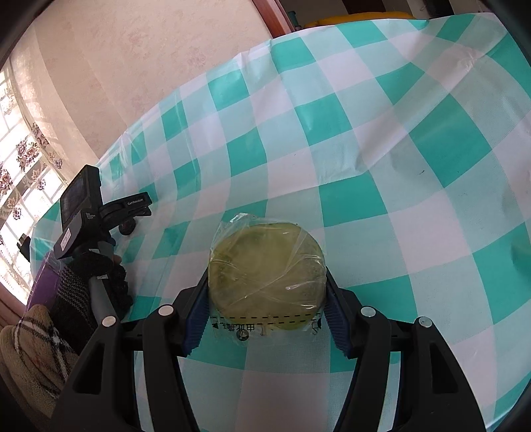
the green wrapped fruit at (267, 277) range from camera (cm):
10
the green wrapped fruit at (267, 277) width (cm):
6
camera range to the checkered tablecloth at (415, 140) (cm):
13
